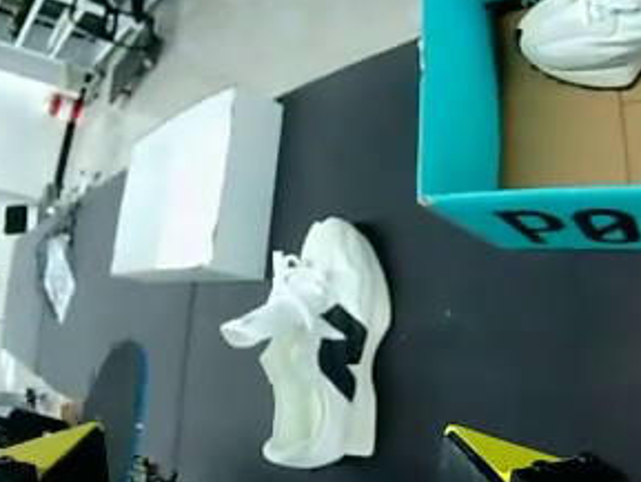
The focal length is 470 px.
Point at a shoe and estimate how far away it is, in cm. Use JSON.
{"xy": [311, 340], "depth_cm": 48.4}
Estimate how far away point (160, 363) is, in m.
0.916
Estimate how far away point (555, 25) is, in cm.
33.7
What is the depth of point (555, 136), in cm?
39.3
